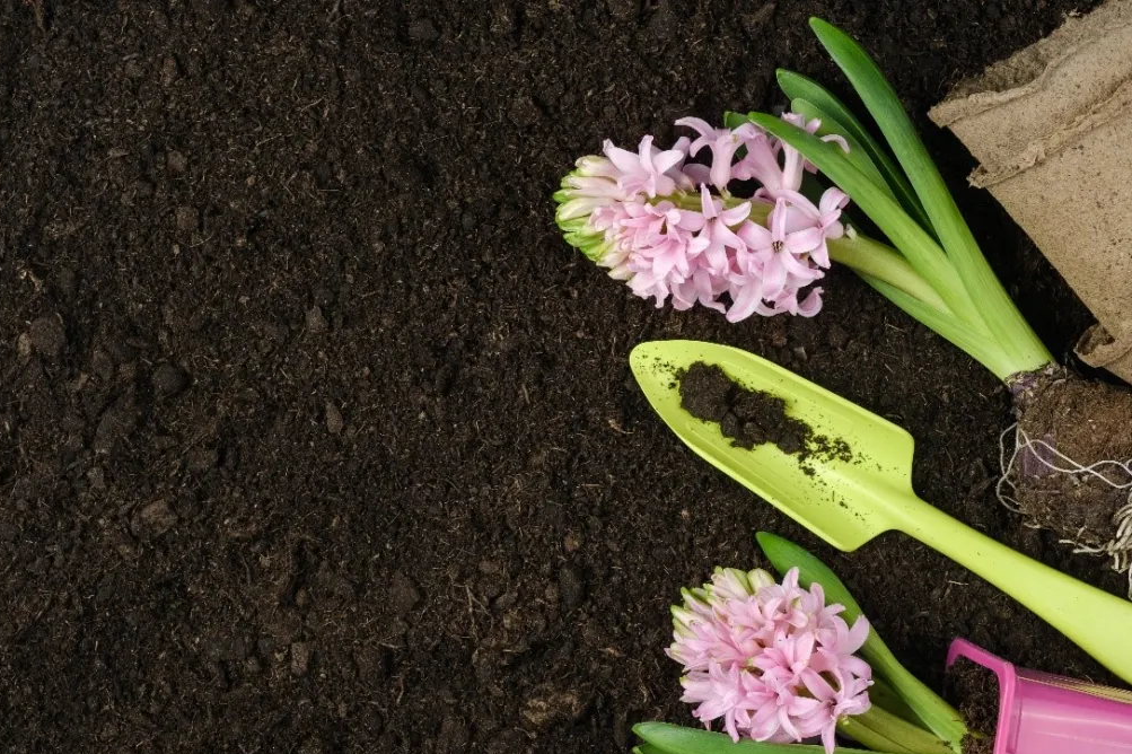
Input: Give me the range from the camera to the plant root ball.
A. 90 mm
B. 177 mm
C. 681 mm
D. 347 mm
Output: C.
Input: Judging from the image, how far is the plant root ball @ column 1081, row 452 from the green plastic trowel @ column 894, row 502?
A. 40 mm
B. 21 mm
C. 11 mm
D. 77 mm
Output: D.
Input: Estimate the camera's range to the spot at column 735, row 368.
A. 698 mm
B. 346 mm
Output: A.
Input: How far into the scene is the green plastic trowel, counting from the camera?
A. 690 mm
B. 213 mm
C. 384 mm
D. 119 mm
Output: A.
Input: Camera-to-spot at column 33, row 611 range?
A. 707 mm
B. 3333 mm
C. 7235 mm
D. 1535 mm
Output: A.
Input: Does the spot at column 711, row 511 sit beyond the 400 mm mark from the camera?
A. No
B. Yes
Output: B.
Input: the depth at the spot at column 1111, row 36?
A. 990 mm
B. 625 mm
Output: B.
